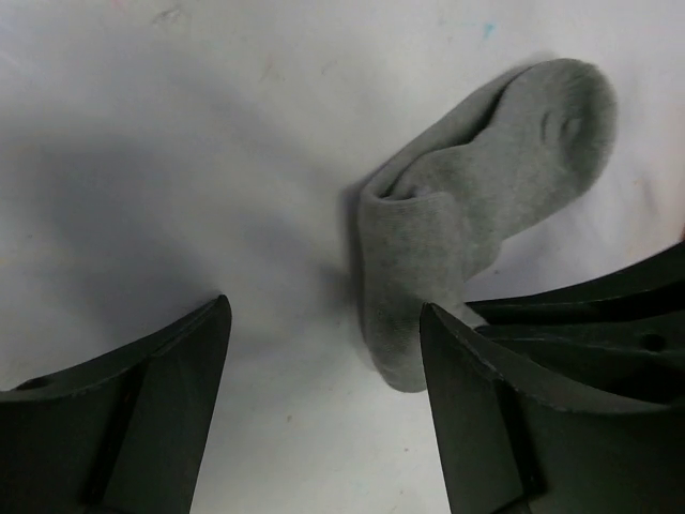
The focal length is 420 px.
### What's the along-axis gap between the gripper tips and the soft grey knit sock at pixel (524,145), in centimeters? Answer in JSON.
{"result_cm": 9.1}

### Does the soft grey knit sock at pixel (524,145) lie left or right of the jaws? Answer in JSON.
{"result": "right"}

